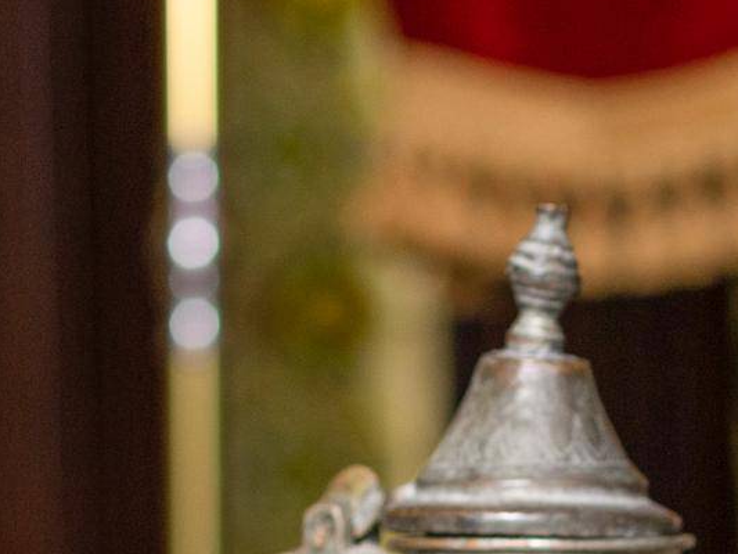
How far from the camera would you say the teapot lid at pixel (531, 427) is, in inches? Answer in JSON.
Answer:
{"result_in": 44.3}
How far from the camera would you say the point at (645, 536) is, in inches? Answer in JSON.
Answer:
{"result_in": 44.4}
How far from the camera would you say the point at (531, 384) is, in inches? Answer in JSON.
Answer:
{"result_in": 44.4}
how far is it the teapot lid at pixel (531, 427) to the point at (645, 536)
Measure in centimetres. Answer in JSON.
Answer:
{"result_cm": 3.4}
